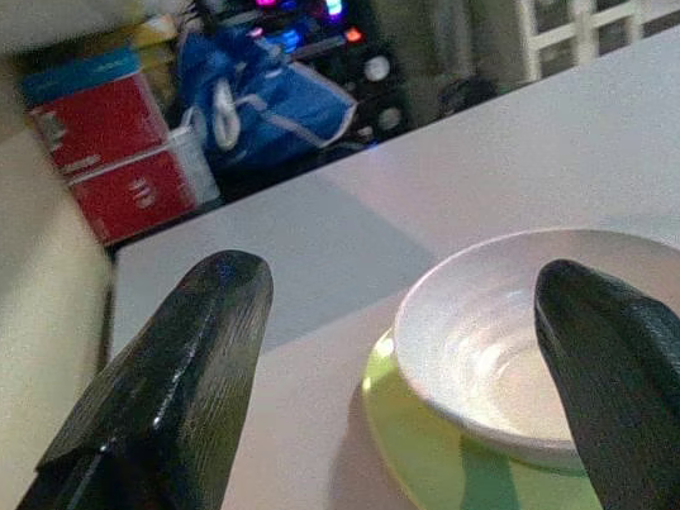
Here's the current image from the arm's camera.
lens-to-pixel (629, 473) distance (centimeters)	7
pixel (46, 276) z distance from camera (centimeters)	52
pixel (172, 395) or pixel (352, 335) farther away	pixel (352, 335)
pixel (352, 335) to pixel (357, 94) straight line (centimeters)	80
pixel (618, 292) camera depth (centimeters)	8
pixel (133, 165) compared to pixel (357, 94), nearer	pixel (133, 165)
